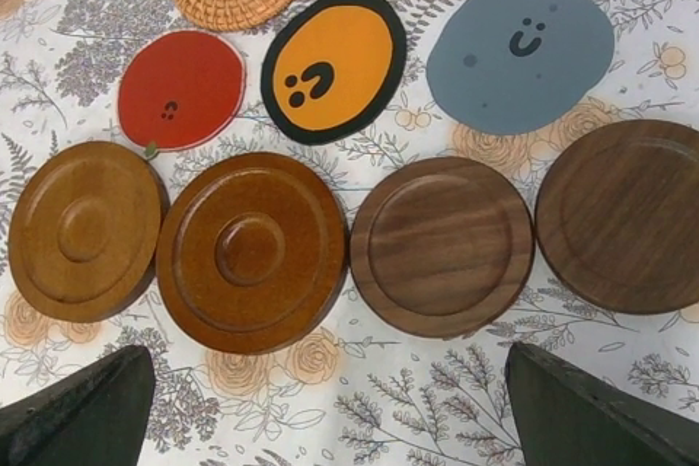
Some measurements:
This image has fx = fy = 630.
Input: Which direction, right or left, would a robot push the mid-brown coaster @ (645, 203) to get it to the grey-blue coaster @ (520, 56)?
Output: left
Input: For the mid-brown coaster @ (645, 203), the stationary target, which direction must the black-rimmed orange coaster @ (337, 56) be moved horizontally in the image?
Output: right
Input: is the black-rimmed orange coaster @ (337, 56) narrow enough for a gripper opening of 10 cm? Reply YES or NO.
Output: YES
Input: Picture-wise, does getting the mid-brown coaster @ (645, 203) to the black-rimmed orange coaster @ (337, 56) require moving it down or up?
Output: up
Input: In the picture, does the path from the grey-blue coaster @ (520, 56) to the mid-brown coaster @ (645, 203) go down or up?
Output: down
